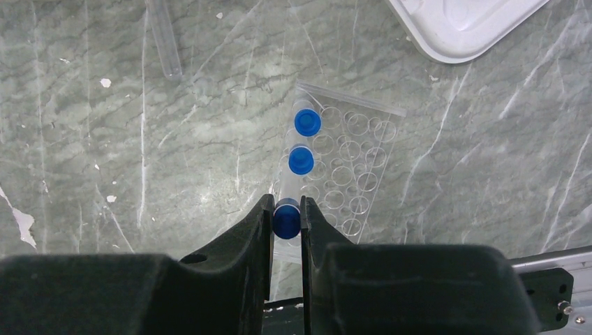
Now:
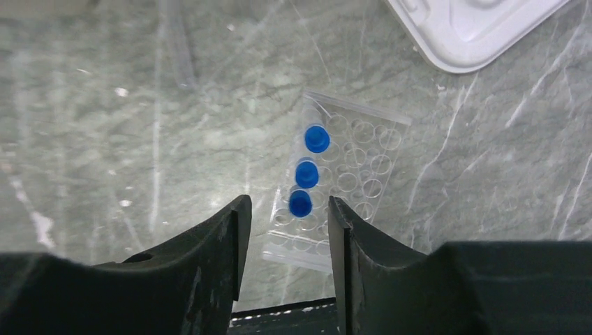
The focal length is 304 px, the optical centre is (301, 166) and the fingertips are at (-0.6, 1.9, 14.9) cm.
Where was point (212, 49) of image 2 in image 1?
[199, 38]
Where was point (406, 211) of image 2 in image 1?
[399, 204]
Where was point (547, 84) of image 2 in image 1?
[540, 75]
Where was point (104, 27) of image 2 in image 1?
[85, 14]
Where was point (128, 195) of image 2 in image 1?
[114, 191]
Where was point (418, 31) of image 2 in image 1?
[411, 20]
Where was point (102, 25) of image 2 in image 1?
[84, 12]
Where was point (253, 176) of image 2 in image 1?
[244, 170]
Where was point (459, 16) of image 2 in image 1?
[453, 5]
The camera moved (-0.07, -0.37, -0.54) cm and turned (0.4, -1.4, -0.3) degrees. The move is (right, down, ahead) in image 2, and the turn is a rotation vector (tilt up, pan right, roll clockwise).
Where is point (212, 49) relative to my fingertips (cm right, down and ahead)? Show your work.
Match in image 1: (199, 38)
Lens distortion: small
With the camera's turn undone = (199, 38) rotated by (-0.4, 1.4, 0.3) degrees = (208, 41)
Parallax in y = 41 - 49 = -8 px, too small to triangulate
Estimated depth ≈ 22.0 cm
Right of the camera = (x - centre x) · depth / focal length = (212 - 301) · 22.0 / 304 = -6.4 cm
Down from the camera = (y - centre y) · depth / focal length = (49 - 166) · 22.0 / 304 = -8.5 cm
From the fingertips = (right, down, depth) - fingertips = (-6.4, -8.5, 22.0) - (-0.6, 1.9, 14.9) = (-5.8, -10.4, 7.1) cm
Between the fingers? no
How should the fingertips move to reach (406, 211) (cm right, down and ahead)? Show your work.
Match in image 1: (399, 204)
Lens distortion: small
With the camera's turn undone = (399, 204) rotated by (-0.4, 1.4, 0.3) degrees = (407, 207)
Parallax in y = 207 - 211 = -4 px, too small to triangulate
Estimated depth ≈ 26.2 cm
Right of the camera = (x - centre x) · depth / focal length = (406 - 301) · 26.2 / 304 = 9.0 cm
Down from the camera = (y - centre y) · depth / focal length = (211 - 166) · 26.2 / 304 = 3.9 cm
From the fingertips = (right, down, depth) - fingertips = (9.0, 3.9, 26.2) - (-0.6, 1.9, 14.9) = (9.6, 2.0, 11.3) cm
Between the fingers? no
